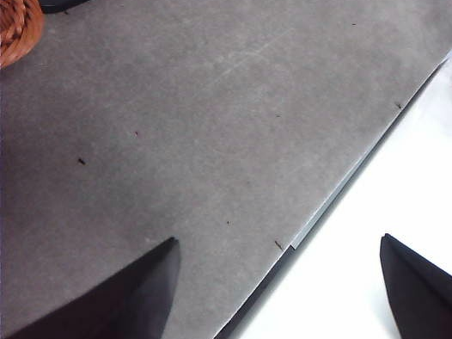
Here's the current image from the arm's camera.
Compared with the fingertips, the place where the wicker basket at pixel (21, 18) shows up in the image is higher.
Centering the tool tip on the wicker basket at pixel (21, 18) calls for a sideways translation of 5.9in left.
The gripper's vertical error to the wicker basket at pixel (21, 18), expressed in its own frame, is 2.5in up.
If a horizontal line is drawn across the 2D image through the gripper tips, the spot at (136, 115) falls above it.
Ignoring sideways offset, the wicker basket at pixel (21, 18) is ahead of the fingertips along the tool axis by 5.2in.
